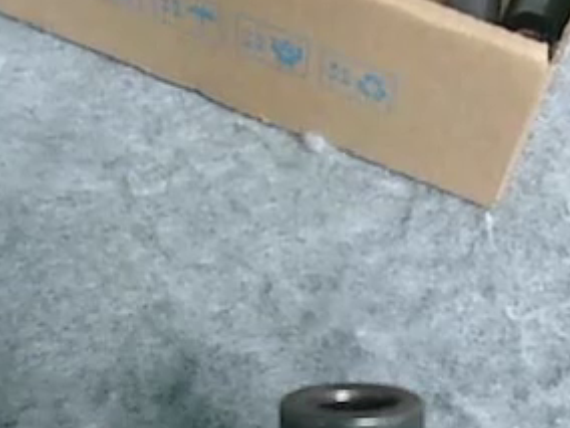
Straight-line distance, the spot at [558, 53] to the box at [239, 23]? Report lengths in cm.
Answer: About 7.6 cm.
Distance of the spot at [296, 248] from the lens? Report lengths in cm.
Answer: Depth: 22.1 cm.
Camera-to-spot at [318, 39] range? Report lengths in cm.
Answer: The depth is 21.6 cm.
Estimate the true distance between the spot at [89, 83] and the spot at [352, 266]. Report lengths in cm.
Answer: approx 8.8 cm
Tell me the distance between the spot at [296, 248] and the spot at [318, 39]. Report lengths in cm.
Answer: Just about 4.9 cm.
What distance is the box at [239, 23] from the camera at? Report lengths in cm.
Answer: 22.4 cm or so.
The spot at [352, 266] — depth? Report lengths in cm.
Answer: The spot at [352, 266] sits about 21.8 cm away.
